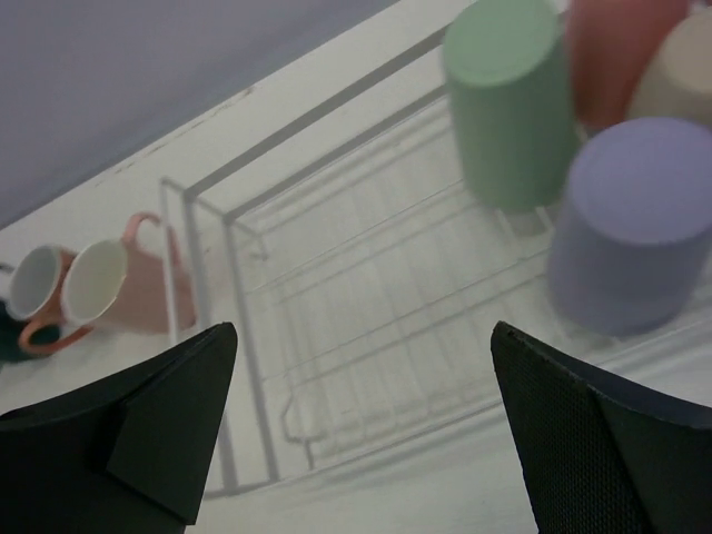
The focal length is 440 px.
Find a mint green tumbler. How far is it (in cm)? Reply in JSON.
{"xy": [503, 47], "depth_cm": 22.3}
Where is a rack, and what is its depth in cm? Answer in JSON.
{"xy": [367, 278], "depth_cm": 41.3}
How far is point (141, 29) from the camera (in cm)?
50.5
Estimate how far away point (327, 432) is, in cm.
38.4
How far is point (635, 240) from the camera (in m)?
0.174
